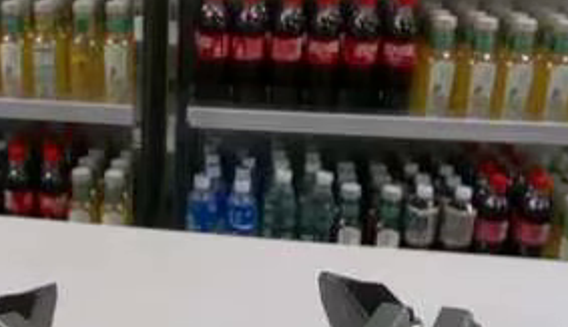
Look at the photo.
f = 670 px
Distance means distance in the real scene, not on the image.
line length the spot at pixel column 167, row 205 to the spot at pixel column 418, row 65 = 1.8 ft
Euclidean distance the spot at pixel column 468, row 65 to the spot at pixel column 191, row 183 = 1.9 ft
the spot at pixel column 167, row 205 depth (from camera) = 4.3 ft
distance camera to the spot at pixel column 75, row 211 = 4.5 ft
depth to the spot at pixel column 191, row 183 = 4.6 ft
